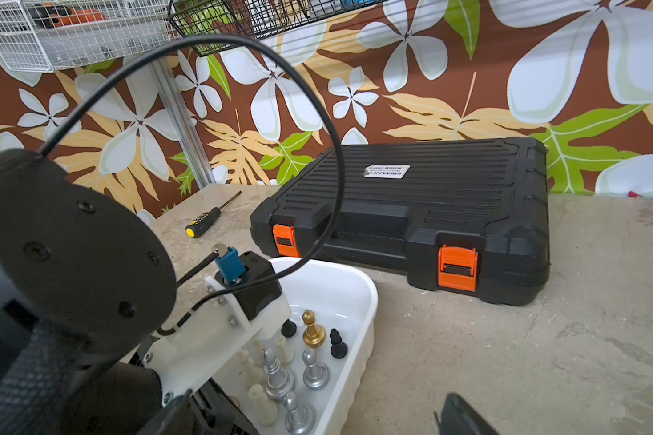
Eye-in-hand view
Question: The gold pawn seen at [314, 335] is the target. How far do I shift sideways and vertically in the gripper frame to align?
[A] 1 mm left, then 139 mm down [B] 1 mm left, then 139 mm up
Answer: [A] 1 mm left, then 139 mm down

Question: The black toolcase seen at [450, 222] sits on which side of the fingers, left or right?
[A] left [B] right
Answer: [B] right

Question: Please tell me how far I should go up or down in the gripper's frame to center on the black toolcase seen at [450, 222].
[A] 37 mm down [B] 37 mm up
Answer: [A] 37 mm down

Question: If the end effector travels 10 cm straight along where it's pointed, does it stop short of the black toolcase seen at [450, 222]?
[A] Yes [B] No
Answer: [A] Yes

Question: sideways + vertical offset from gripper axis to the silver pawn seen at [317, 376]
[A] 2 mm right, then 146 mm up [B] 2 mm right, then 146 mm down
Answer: [B] 2 mm right, then 146 mm down

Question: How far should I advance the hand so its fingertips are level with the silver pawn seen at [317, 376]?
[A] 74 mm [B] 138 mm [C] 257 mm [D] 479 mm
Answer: [B] 138 mm

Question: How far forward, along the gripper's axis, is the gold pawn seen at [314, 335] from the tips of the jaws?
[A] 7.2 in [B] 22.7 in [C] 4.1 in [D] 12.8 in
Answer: [A] 7.2 in

